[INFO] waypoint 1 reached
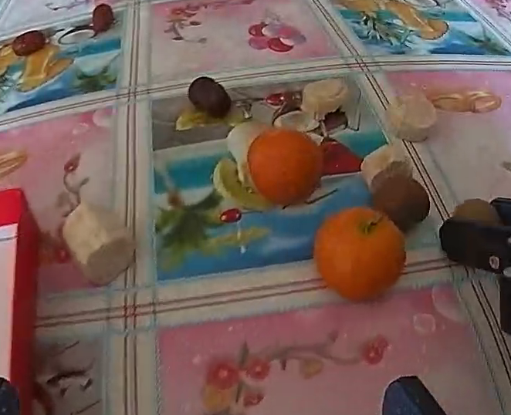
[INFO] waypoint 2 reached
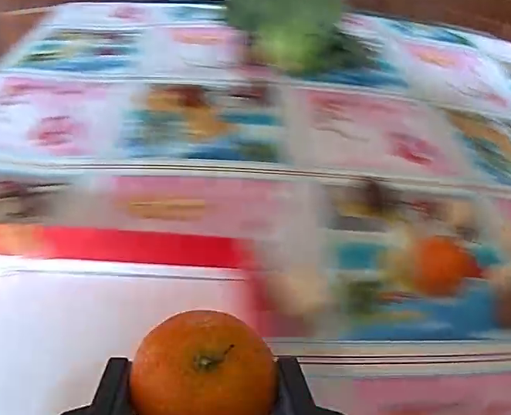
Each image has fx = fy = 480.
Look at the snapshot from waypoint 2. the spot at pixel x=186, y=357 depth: 9.8 centimetres.
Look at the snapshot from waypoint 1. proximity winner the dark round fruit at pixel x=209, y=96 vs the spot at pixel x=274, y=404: The spot at pixel x=274, y=404.
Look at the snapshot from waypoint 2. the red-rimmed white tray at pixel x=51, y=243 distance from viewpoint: 23.3 centimetres.
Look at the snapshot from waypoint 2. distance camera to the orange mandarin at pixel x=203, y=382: 9.6 centimetres.
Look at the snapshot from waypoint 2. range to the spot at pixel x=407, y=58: 53.8 centimetres.
